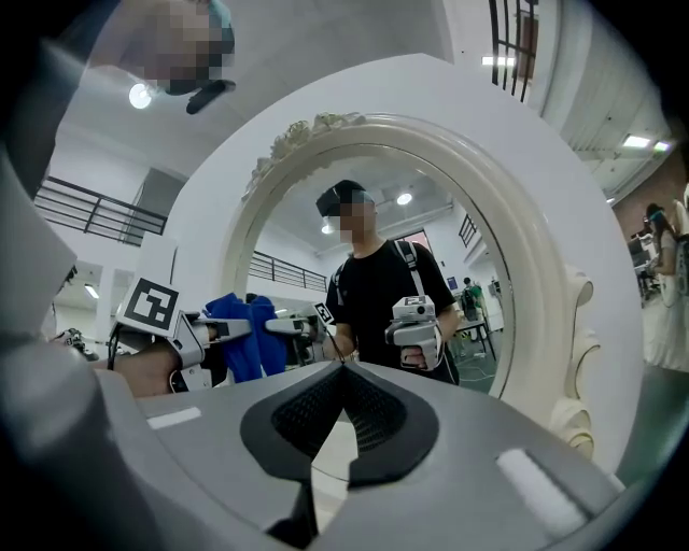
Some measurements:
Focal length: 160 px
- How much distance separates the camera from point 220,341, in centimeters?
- It's 17.3 cm away.
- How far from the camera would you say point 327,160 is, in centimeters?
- 29.1 cm, roughly.
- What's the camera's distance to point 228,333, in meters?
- Around 0.187 m.
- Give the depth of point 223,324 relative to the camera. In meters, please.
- The depth is 0.184 m.
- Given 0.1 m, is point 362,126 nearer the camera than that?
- no
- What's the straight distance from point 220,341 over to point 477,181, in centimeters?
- Looks like 35.5 cm.
